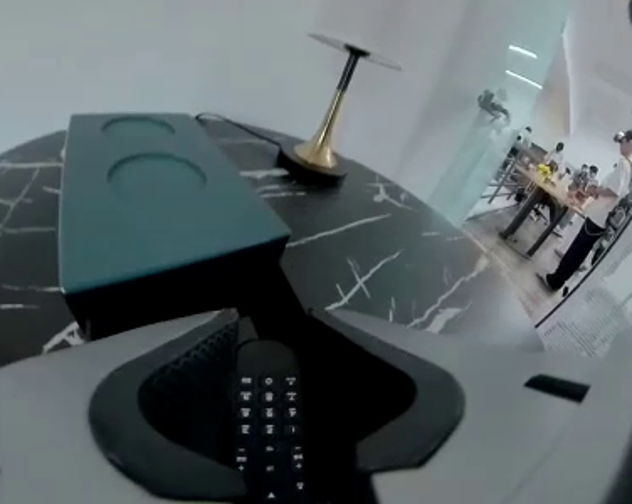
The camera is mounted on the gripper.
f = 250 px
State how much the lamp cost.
The photo doesn't show the lamp's price, so I can't tell.
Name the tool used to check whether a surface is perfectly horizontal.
A spirit level
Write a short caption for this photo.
Gripper holding a remote near a marble-patterned table
From where this photo was taken, how far away is the teal container near (160, 199)? Measure in centimetres. Answer in a sentence.
The z-distance from the camera to the teal container near (160, 199) is 16.0 cm.
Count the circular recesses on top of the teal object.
Two
